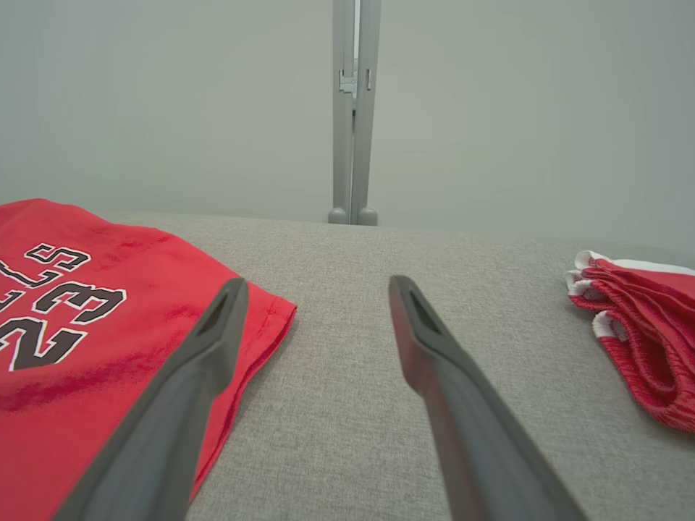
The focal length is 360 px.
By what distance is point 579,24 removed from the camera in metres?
0.52

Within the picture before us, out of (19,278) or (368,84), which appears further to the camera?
(368,84)

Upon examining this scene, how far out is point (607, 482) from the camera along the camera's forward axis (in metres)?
0.19

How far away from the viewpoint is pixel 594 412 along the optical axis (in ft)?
0.73

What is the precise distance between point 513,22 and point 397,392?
0.57 m

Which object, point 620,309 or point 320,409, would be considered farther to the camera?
point 620,309

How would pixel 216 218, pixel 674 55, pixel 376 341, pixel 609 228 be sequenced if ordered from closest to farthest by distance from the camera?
pixel 376 341 → pixel 216 218 → pixel 674 55 → pixel 609 228

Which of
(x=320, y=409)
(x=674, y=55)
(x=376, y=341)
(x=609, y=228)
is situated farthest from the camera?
(x=609, y=228)

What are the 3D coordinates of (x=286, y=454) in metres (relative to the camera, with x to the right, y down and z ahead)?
(-0.032, 0.103, 0.185)

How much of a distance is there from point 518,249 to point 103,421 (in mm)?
388

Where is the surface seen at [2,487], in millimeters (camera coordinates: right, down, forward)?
(-175, 117, 153)

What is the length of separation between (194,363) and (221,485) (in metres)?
0.14

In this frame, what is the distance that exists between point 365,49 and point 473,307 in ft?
1.55

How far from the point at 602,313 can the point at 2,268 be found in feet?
1.61

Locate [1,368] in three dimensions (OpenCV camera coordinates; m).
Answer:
(-0.229, 0.073, 0.204)

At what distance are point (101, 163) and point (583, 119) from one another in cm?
88.9

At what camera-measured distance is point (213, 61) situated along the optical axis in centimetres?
57.7

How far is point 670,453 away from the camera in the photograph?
20.4cm

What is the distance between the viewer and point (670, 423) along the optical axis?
8.08 inches

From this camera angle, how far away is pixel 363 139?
0.64 meters

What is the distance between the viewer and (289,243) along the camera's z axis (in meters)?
0.37

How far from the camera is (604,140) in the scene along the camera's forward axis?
0.60 m
